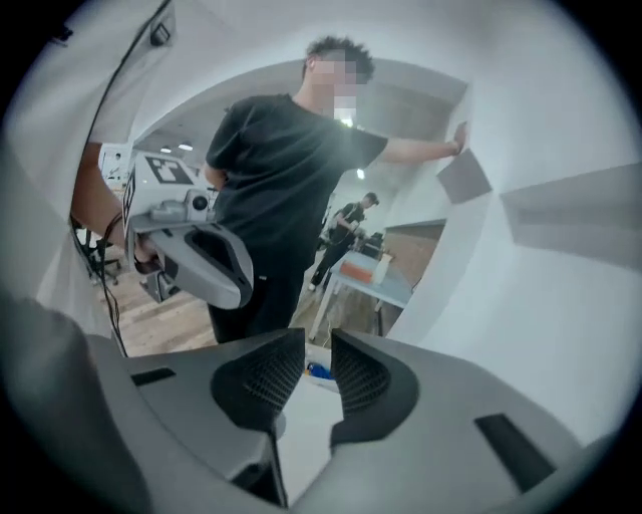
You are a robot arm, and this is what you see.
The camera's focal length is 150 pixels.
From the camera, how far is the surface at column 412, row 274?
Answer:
around 151.9 centimeters
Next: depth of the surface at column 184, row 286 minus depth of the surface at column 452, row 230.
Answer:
around -56.4 centimeters
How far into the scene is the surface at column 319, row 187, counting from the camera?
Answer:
around 46.8 centimeters
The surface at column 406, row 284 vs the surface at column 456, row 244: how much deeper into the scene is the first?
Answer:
around 87.2 centimeters
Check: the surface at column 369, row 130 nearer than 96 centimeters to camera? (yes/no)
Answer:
no
